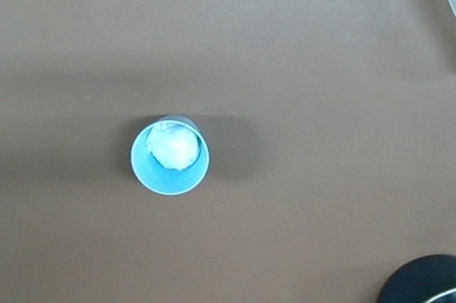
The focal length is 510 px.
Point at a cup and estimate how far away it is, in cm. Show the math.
Pixel: (170, 182)
Edge pixels: (136, 176), (203, 138)
Apparent size = sqrt((203 - 136)^2 + (176 - 138)^2) = 77 px
Actual size: about 8.4 cm
Depth = focal length * actual size / apparent size = 510 * 8.4 / 77 = 55.6 cm
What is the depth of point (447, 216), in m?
0.622
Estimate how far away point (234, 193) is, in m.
0.595
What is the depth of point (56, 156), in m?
0.568
